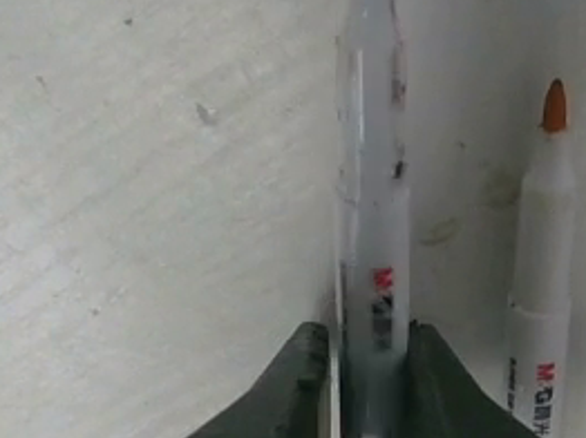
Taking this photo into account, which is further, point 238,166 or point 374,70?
point 238,166

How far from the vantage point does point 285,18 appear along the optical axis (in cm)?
12.7

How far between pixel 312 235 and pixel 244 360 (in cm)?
3.0

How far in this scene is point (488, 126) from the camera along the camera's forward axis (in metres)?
0.129

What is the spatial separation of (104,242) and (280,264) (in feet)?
0.100

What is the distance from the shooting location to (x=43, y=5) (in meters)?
0.133

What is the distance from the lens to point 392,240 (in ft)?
0.409

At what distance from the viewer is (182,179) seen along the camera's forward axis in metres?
0.143

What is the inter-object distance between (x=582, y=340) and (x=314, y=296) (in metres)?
0.046

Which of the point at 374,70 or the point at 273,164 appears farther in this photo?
the point at 273,164

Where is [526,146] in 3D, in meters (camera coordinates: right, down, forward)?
(0.035, -0.011, 0.129)

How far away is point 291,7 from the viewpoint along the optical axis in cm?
12.6

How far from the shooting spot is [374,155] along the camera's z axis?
120 mm

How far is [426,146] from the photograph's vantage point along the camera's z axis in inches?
5.20

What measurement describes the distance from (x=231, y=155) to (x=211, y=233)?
0.60 inches

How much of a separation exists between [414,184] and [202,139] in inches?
1.34

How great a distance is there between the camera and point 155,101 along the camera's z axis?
137 millimetres

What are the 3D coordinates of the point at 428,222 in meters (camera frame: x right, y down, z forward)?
(0.022, 0.001, 0.138)

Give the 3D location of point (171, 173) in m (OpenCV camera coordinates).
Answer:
(-0.019, -0.007, 0.142)

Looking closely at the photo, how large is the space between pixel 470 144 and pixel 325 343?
38 millimetres
